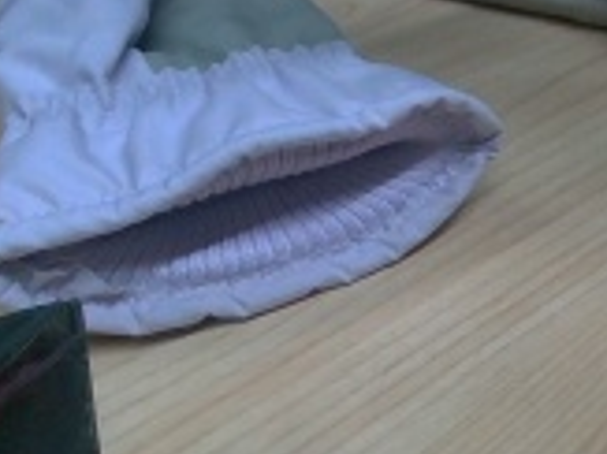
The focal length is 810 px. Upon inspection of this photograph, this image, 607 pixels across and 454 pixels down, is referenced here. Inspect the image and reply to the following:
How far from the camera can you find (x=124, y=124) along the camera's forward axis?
197 mm

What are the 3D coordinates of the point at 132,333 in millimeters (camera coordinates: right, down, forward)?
(-36, 23, 179)

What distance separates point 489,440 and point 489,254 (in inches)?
2.31

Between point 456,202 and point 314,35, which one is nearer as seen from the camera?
point 456,202

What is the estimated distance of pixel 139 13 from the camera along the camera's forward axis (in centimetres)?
23.5

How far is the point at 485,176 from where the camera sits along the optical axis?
0.23m

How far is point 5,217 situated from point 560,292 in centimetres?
12.1

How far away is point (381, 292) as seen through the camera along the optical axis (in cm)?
19.0

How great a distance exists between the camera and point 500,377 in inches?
6.48

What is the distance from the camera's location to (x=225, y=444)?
15.7 cm

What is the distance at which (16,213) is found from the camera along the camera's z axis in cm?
17.2

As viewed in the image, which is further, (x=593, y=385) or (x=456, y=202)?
(x=456, y=202)

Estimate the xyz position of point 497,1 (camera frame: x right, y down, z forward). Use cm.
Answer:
(7.6, -8.8, 32.0)

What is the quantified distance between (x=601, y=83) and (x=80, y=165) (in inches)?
6.73

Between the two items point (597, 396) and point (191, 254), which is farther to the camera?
point (191, 254)

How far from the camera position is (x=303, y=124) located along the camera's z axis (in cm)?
18.1

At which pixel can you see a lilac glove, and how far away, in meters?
(214, 180), 0.175 meters

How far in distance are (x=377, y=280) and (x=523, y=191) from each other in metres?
0.05
